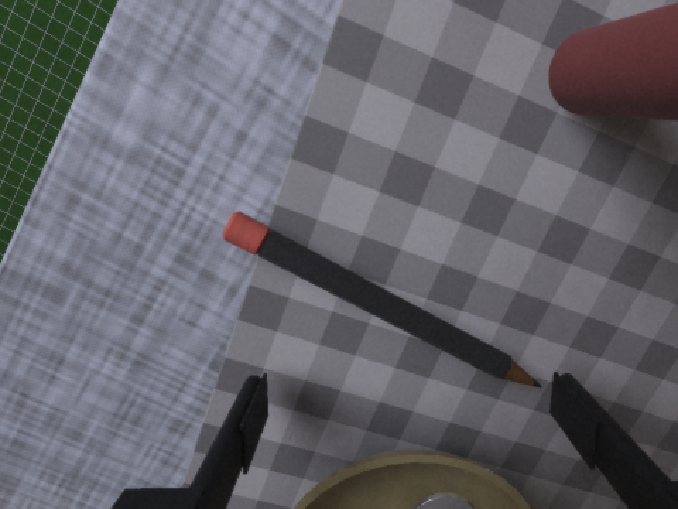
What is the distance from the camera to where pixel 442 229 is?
139mm

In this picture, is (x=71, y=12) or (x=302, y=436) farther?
(x=71, y=12)

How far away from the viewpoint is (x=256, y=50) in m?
0.125

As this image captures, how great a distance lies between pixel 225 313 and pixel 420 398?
72mm

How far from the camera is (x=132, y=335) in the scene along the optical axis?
0.153m

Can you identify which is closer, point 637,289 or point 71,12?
point 637,289

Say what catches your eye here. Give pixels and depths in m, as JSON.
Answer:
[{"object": "pencil", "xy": [370, 297], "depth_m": 0.137}]

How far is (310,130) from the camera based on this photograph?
13.1 cm

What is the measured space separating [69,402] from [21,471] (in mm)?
35

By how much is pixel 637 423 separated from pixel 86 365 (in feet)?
0.633

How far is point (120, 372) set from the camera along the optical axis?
157 mm

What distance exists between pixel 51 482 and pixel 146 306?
0.079 m

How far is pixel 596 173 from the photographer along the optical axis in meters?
0.133

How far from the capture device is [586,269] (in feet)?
0.468

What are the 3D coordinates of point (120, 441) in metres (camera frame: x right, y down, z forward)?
(-0.074, 0.064, 0.166)

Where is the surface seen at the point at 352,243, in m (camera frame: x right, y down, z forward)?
(0.004, -0.003, 0.141)

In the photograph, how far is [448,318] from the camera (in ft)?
0.488
